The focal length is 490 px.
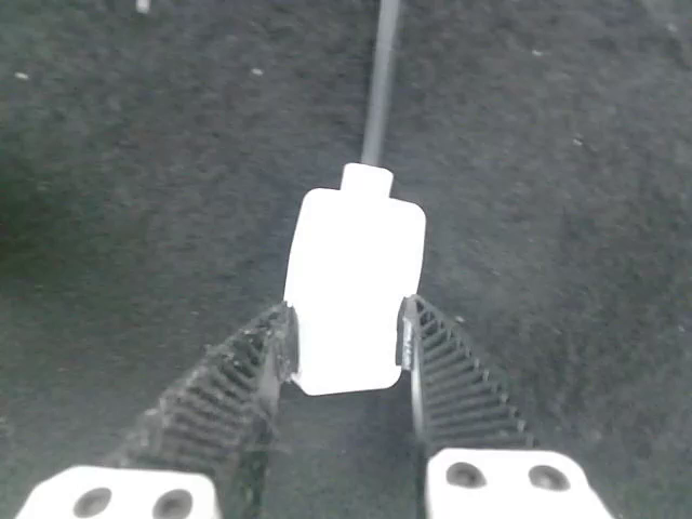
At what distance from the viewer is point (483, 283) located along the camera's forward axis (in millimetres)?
141

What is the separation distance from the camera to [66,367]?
14.0 centimetres

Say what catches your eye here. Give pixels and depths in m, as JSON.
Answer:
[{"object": "outlet socket", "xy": [356, 271], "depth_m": 0.127}]

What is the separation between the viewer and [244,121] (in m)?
0.130

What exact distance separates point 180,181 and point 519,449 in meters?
0.102

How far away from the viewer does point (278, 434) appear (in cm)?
14.7

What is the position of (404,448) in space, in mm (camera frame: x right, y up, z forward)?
(20, -59, 150)

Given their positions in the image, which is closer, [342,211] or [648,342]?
[342,211]

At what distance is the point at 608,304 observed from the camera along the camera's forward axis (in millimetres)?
144

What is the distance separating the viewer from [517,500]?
71 millimetres

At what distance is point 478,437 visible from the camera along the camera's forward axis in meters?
0.087

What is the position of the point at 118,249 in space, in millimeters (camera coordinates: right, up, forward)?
(-61, 1, 135)

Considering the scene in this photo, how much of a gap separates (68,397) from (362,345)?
0.286 ft

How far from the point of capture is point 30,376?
0.462ft

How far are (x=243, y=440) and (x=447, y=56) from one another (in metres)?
0.104
